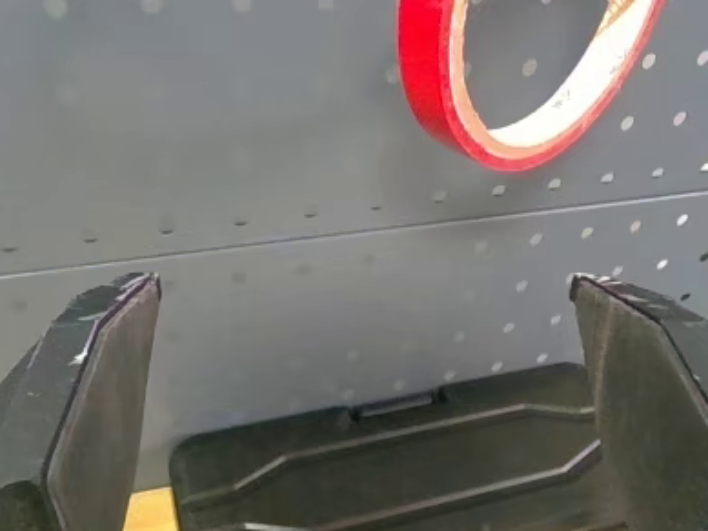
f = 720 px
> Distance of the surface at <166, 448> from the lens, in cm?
28.9 centimeters
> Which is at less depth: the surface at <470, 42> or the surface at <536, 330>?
the surface at <470, 42>
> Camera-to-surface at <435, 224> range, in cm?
27.1 centimeters
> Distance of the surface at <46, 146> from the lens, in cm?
20.3 centimeters
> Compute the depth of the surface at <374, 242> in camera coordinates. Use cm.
26.6 centimeters
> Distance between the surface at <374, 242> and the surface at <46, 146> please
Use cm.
11.8 centimeters
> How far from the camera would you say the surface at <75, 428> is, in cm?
8.4 centimeters
